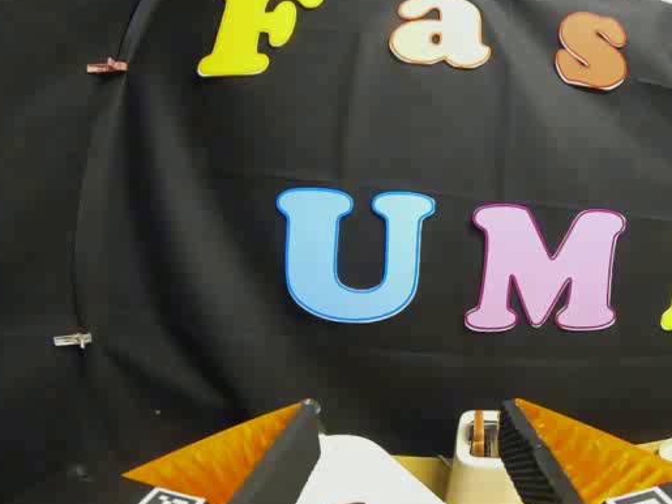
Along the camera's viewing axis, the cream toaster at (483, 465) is 52.5 cm out.
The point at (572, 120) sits 77.6 cm from the camera.
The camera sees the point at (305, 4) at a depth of 86.4 cm.
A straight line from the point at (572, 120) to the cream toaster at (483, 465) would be 80.6 cm long.
